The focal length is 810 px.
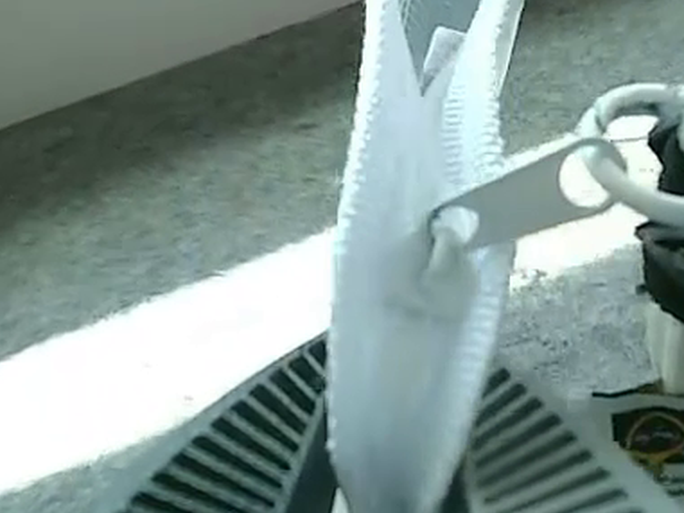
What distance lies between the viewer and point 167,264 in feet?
1.283

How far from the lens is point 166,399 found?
1.102 ft

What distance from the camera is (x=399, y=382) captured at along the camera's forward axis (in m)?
0.108

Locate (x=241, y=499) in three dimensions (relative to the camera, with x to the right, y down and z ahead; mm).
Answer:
(-12, 28, 97)

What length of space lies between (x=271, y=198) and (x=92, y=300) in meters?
0.096

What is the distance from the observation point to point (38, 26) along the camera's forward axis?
0.477 m

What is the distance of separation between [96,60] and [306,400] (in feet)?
1.421

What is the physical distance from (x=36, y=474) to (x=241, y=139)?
201mm

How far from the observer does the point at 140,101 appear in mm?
497

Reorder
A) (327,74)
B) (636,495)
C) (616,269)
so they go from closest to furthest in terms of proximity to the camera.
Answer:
(636,495), (616,269), (327,74)

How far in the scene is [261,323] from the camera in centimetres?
35.3

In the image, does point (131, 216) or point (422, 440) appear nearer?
point (422, 440)

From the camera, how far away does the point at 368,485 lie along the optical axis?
0.105 m

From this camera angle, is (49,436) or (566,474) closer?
(566,474)

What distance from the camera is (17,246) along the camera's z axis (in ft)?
1.393

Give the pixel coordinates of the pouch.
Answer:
[420,194]

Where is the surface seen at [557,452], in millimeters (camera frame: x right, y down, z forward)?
(26, 24, 98)

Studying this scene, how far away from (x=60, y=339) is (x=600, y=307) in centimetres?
23.4
